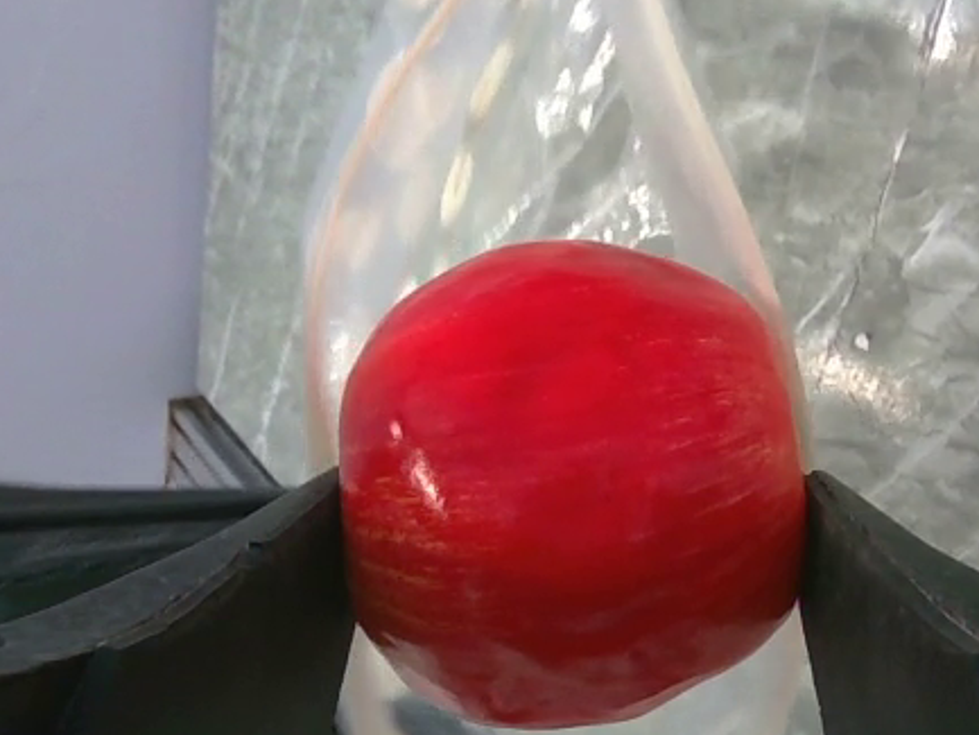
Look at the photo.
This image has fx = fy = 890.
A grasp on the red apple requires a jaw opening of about 6.6 cm.
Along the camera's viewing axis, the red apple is 11.4 cm out.
